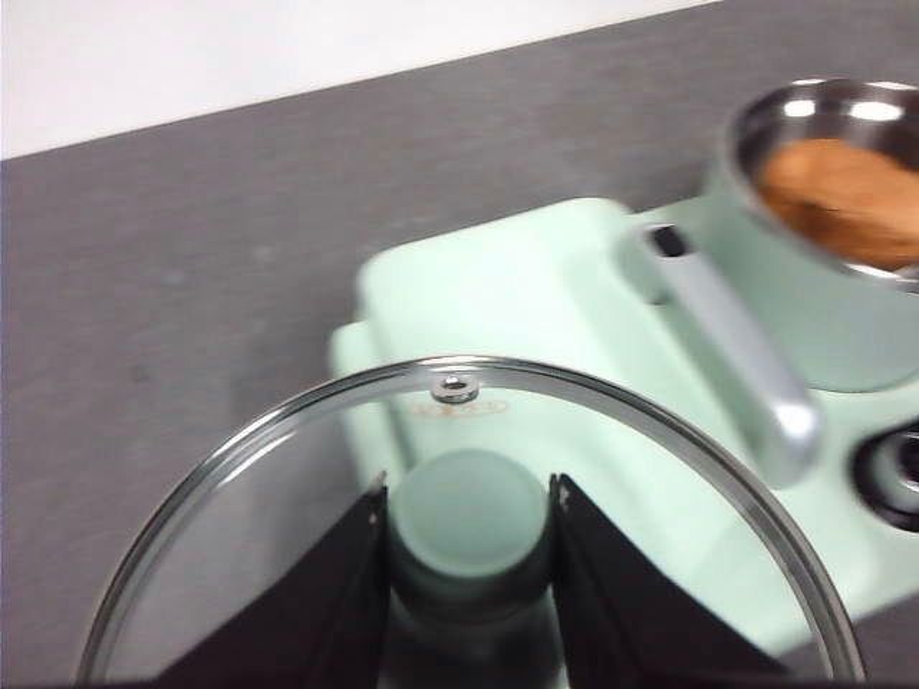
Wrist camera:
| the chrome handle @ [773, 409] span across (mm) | 34 |
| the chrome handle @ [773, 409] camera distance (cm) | 26 |
